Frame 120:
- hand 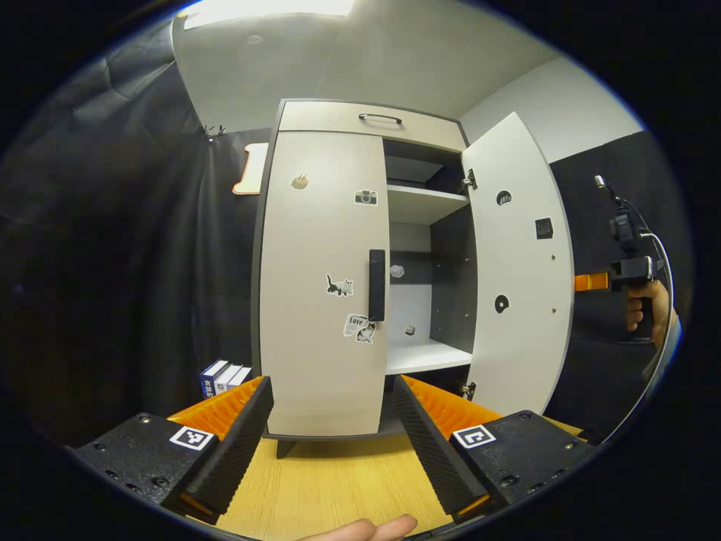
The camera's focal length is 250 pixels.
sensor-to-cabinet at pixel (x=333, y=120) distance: 474 mm
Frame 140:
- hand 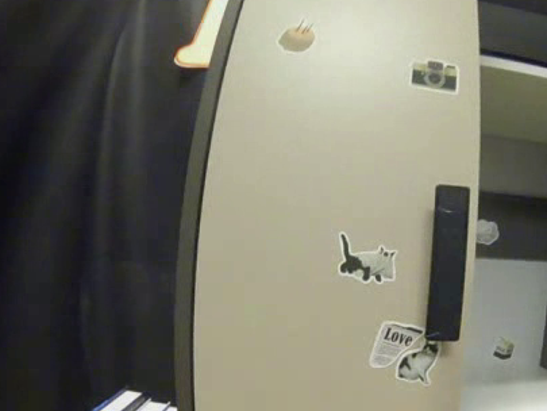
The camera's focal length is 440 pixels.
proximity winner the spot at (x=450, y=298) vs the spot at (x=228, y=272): The spot at (x=450, y=298)
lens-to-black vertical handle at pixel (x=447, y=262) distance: 313 mm
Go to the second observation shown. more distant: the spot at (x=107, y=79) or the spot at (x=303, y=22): The spot at (x=107, y=79)
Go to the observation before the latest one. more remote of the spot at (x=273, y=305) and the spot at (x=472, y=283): The spot at (x=472, y=283)
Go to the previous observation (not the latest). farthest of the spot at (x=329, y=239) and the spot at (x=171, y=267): The spot at (x=171, y=267)
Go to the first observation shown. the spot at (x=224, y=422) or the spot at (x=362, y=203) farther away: The spot at (x=362, y=203)
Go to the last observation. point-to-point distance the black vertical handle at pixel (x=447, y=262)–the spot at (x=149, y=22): 918 mm
